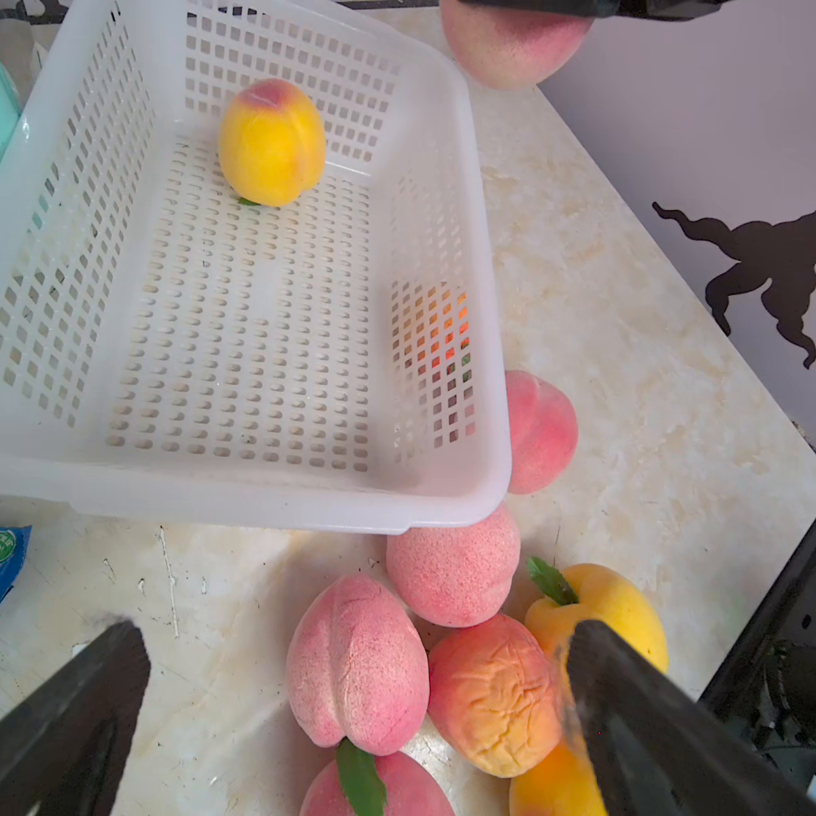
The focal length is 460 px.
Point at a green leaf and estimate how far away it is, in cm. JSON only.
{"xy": [358, 774], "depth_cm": 20.6}
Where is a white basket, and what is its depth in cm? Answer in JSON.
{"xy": [190, 355], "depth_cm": 30.9}
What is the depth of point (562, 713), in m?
0.24
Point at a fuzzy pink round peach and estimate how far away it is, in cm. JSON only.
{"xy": [358, 661], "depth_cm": 21.7}
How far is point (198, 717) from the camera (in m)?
0.25
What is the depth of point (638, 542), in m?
0.38
